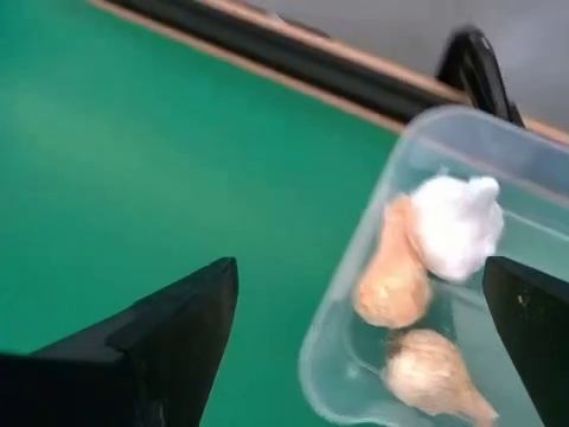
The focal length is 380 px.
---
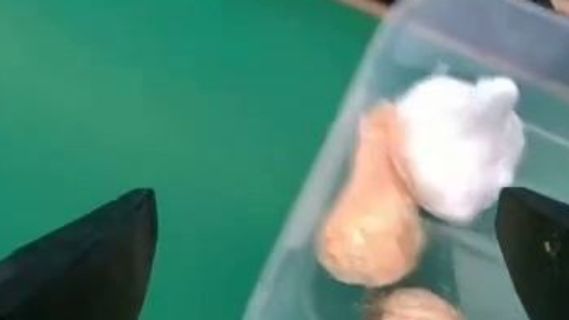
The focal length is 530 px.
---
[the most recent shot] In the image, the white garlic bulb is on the right.
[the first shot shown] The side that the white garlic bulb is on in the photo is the right.
